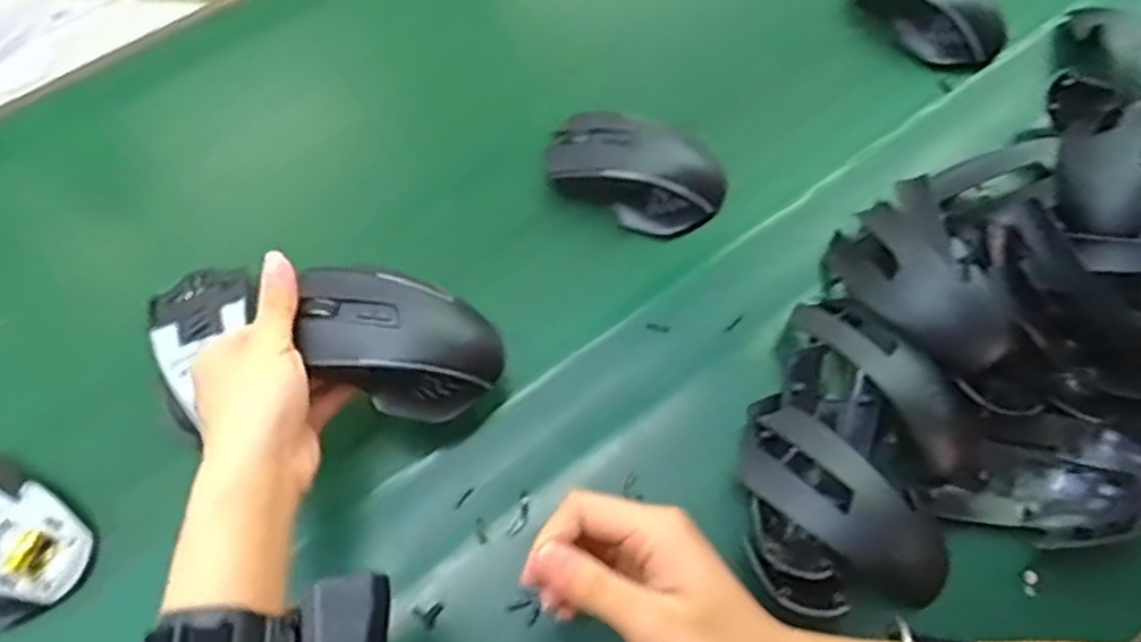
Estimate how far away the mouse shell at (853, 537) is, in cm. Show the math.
Opposite edges: (748, 428), (940, 592)
Real size ≈ 13.0 cm
Size in the image = √((940 − 748)² + (592 − 428)²) = 253 px
Focal length ≈ 830 px
Distance from the camera = focal length × real size / size in the image = 830 × 13.0 / 253 = 42.6 cm
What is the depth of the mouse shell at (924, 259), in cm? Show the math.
Opposite edges: (863, 211), (989, 367)
Real size ≈ 11.6 cm
Size in the image = √((989 − 863)² + (367 − 211)²) = 201 px
Distance from the camera = focal length × real size / size in the image = 830 × 11.6 / 201 = 47.9 cm
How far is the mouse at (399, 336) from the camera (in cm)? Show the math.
Opposite edges: (299, 276), (502, 373)
Real size ≈ 11.8 cm
Size in the image = √((502 − 299)² + (373 − 276)²) = 225 px
Distance from the camera = focal length × real size / size in the image = 830 × 11.8 / 225 = 43.5 cm
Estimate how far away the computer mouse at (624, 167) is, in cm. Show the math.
Opposite edges: (554, 130), (717, 212)
Real size ≈ 11.8 cm
Size in the image = √((717 − 554)² + (212 − 130)²) = 182 px
Distance from the camera = focal length × real size / size in the image = 830 × 11.8 / 182 = 53.8 cm
